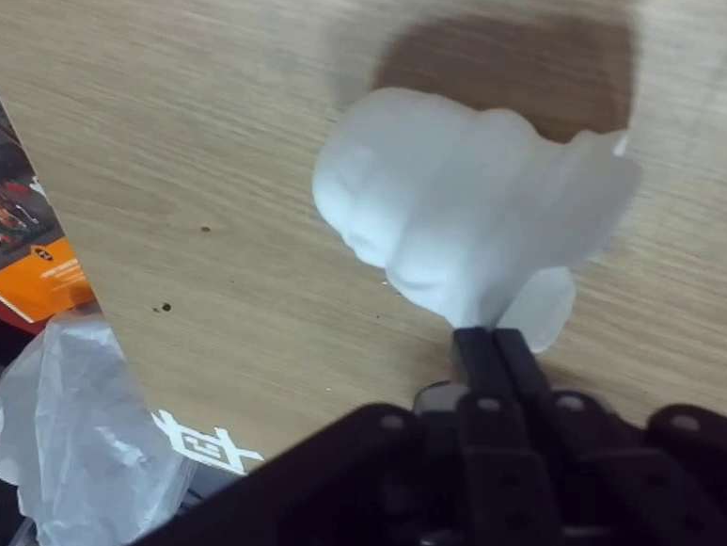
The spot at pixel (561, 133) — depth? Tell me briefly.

About 205 mm.

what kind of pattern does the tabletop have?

it has a light brown wood grain pattern.

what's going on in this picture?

a black gripper is at a soft-looking white object over a wooden table, with a clear plastic bag and something orange off to the left.

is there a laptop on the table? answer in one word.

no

